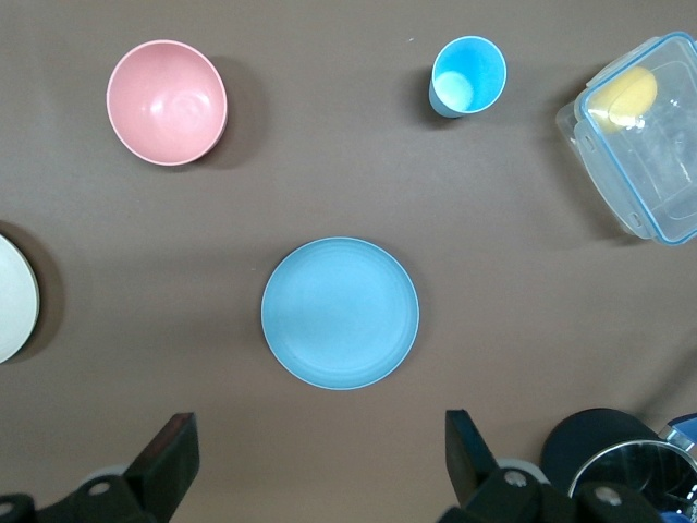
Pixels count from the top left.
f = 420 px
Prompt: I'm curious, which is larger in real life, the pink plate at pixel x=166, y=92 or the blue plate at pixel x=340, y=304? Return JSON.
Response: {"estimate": "blue plate"}

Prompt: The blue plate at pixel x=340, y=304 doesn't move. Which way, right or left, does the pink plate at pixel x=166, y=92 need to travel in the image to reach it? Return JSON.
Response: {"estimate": "right"}

